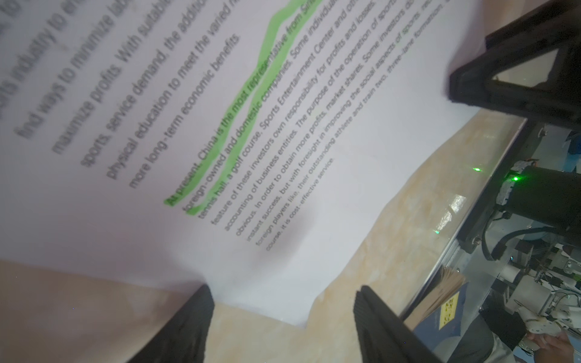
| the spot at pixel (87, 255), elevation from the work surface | 0 mm |
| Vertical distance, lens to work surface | 80 mm |
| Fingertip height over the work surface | 20 mm |
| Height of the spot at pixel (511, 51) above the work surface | 40 mm |
